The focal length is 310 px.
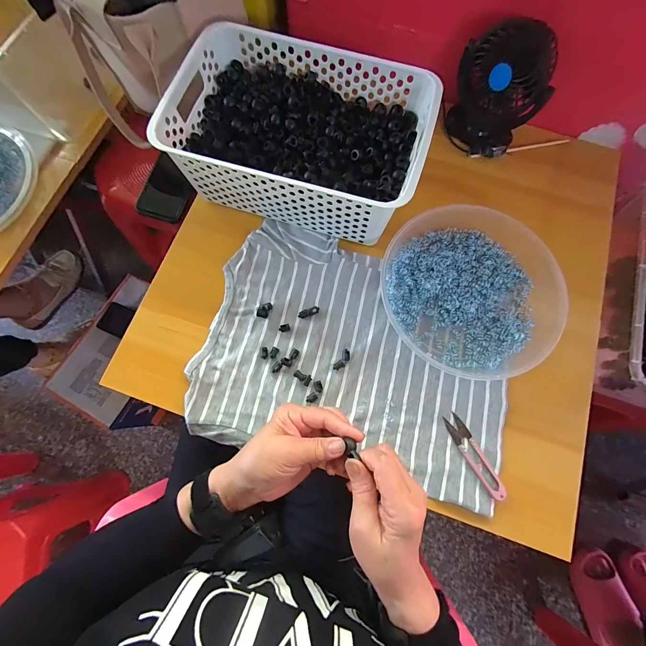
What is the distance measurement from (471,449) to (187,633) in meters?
0.321

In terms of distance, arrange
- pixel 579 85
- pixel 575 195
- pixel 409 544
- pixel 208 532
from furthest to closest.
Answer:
pixel 579 85 → pixel 575 195 → pixel 208 532 → pixel 409 544

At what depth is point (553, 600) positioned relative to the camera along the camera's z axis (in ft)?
2.586

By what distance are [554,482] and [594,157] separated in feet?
1.561

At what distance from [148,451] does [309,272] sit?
2.603ft

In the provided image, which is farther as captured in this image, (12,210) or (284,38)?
(12,210)

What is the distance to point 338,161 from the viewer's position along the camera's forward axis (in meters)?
0.409

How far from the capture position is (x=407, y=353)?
1.309 feet

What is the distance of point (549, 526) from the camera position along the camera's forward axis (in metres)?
0.371

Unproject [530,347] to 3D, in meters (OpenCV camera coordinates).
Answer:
(0.257, 0.030, 0.382)

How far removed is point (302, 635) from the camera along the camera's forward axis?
23.1 cm

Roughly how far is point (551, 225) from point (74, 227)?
102.0 centimetres

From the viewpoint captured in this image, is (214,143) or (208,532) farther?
(214,143)

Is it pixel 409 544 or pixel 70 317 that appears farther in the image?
pixel 70 317

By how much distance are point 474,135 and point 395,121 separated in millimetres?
157

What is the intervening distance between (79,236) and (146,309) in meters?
0.577

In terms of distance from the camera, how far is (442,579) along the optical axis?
31.59 inches

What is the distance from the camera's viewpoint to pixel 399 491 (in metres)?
0.259

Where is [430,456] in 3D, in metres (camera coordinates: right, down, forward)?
(0.129, 0.160, 0.369)

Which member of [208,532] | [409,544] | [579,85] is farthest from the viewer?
[579,85]

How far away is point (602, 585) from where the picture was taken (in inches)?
29.77

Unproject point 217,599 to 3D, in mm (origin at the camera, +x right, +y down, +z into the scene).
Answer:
(-80, 209, 233)

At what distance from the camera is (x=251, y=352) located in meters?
0.399
